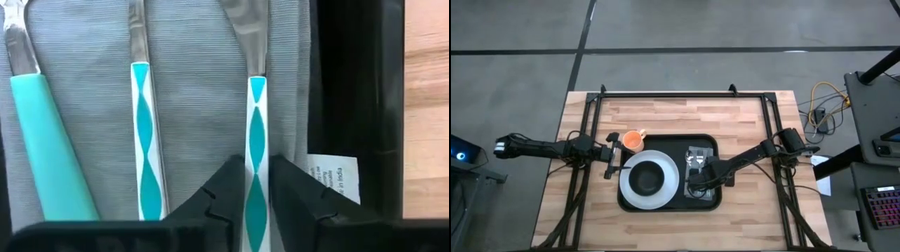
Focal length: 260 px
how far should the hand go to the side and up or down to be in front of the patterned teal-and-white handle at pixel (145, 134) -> Left 0.049 meters; up 0.015 meters
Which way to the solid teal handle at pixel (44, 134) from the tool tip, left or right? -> Left
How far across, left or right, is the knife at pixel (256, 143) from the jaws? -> Left 0.003 meters
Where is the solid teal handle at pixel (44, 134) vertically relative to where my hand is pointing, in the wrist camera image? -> Up 0.015 meters
